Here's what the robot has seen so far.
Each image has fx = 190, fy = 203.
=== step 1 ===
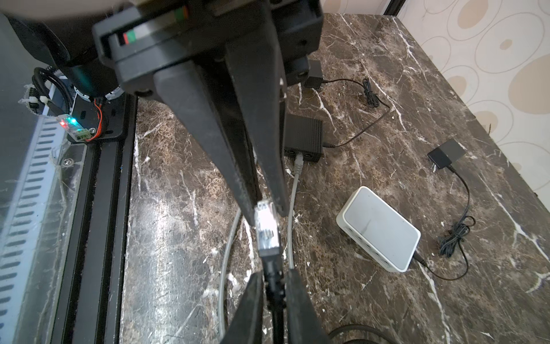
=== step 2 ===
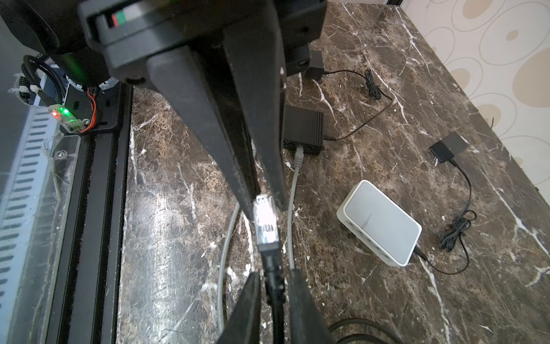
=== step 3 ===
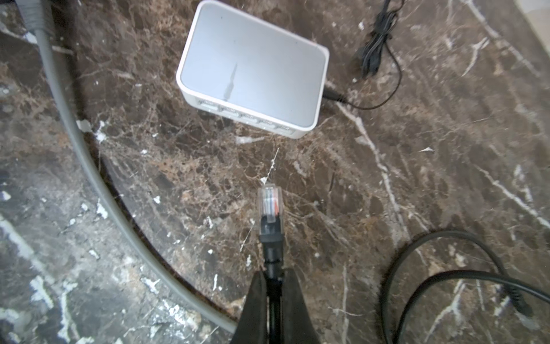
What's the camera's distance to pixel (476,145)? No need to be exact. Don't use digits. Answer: Two hundred seventeen millimetres.
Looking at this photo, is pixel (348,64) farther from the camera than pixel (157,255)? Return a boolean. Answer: True
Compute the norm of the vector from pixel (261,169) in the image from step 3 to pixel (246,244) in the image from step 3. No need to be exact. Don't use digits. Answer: Fifty-six millimetres.
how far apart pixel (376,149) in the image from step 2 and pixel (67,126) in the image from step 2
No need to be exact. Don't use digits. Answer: Four hundred sixty-six millimetres.
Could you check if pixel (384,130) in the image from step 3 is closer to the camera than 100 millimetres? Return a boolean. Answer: False
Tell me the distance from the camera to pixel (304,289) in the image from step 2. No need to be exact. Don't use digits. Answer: Seventy-seven millimetres.
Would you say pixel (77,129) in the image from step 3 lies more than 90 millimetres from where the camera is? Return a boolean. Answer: True
